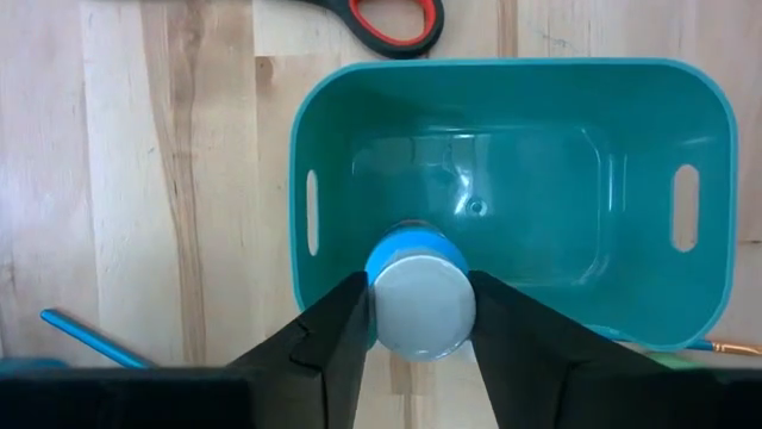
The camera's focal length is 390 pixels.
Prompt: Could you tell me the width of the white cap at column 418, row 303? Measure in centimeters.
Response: approximately 2.4cm

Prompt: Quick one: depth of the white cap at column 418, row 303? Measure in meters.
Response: approximately 0.094m

